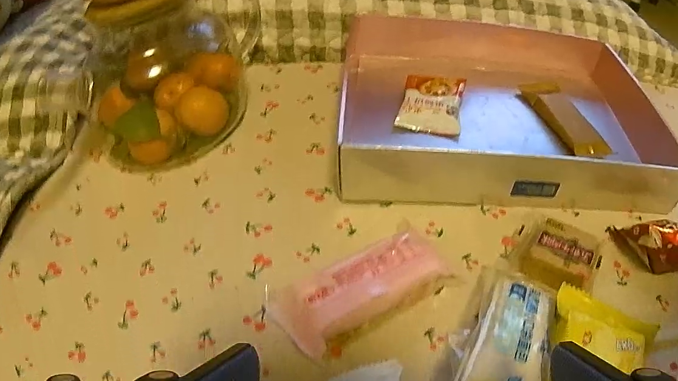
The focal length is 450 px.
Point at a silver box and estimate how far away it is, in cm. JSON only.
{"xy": [507, 158], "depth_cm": 26.4}
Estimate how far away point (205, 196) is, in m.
0.29
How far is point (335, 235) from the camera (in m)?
0.28
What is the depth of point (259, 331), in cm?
23.1
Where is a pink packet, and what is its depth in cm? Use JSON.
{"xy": [322, 306], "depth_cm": 21.4}
